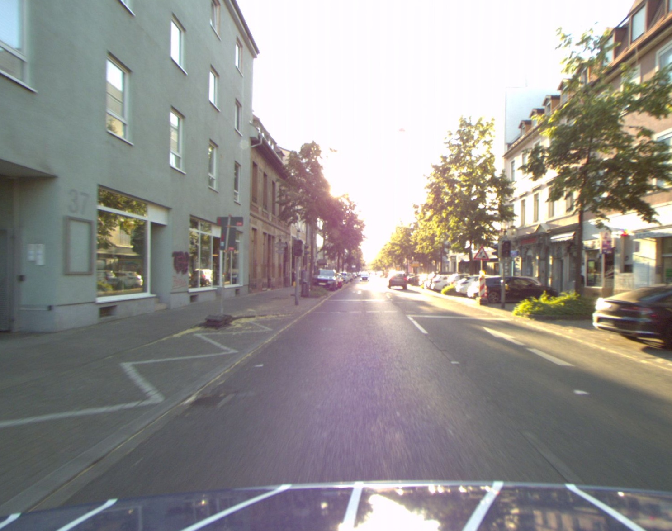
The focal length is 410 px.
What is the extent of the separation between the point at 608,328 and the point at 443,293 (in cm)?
2031

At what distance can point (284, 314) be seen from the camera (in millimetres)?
15684

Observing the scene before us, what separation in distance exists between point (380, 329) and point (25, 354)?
8.00 metres

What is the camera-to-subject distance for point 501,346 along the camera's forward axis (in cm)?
905

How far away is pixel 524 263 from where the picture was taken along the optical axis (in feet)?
106

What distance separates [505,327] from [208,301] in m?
11.3

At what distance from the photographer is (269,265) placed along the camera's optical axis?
28.1 m

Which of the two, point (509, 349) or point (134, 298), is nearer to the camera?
point (509, 349)

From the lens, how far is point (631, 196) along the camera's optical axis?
13.2 metres

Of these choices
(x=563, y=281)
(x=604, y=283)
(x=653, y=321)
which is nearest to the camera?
(x=653, y=321)

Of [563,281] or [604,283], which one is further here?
[563,281]

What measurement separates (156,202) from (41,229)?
423 cm

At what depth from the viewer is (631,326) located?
8.38 m

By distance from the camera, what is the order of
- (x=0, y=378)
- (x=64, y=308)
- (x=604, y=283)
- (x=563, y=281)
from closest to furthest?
(x=0, y=378), (x=64, y=308), (x=604, y=283), (x=563, y=281)

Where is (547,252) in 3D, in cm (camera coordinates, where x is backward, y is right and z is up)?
(-2870, 1524, 93)

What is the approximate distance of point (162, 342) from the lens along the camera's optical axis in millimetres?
9027

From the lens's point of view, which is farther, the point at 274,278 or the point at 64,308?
the point at 274,278

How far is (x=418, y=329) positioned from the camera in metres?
11.2

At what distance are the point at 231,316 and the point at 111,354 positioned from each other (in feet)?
19.0

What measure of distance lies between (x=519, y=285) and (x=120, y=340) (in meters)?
18.4

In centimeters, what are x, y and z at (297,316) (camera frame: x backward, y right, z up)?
(-1545, -138, -191)

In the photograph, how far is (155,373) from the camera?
22.4 feet

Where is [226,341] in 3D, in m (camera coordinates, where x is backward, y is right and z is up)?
(-9.73, -2.51, -1.79)
